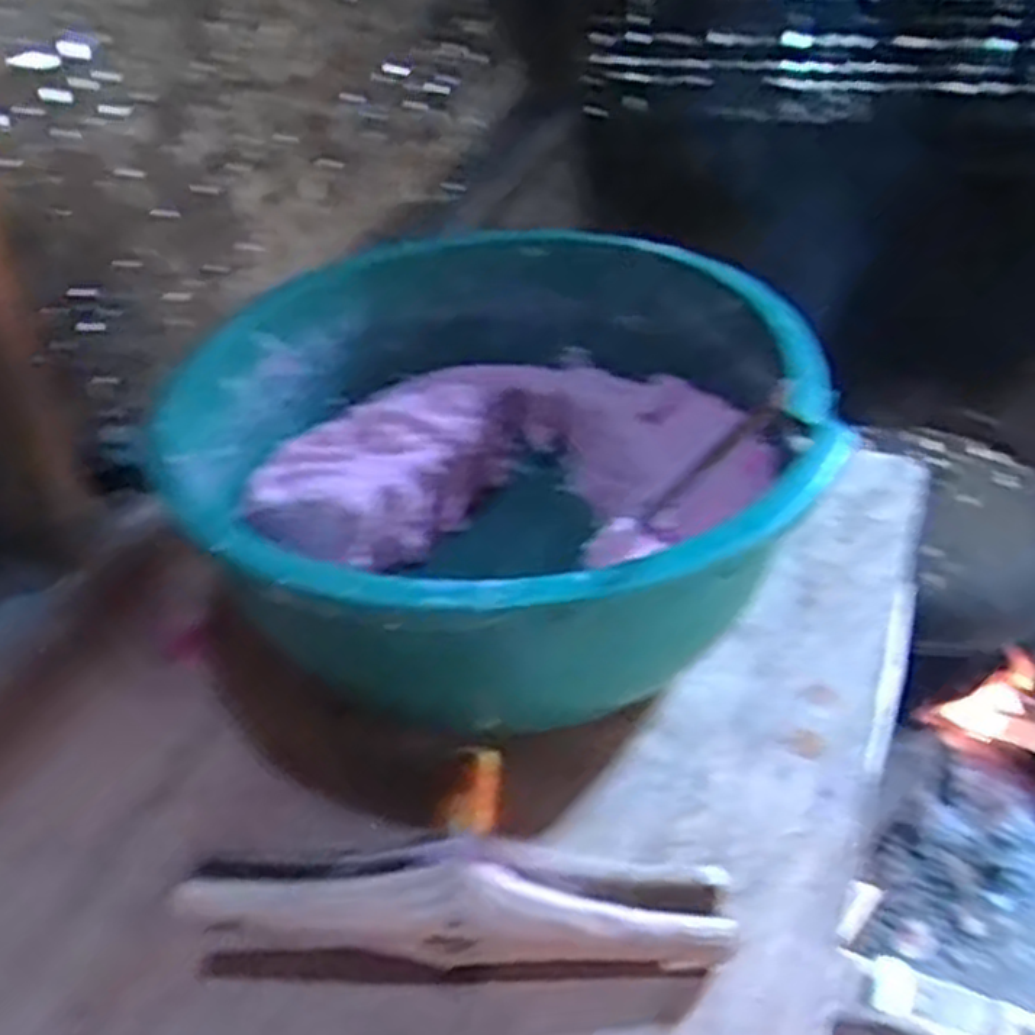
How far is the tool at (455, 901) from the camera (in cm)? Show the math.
Edge pixels: (171, 901), (721, 901)
True size parallel to the image plane ≈ 30.2 cm
Apparent size = 721 − 171 = 550 px
Focal length ≈ 1040 px
Depth = focal length × true size / apparent size = 1040 × 30.2 / 550 = 57.1 cm
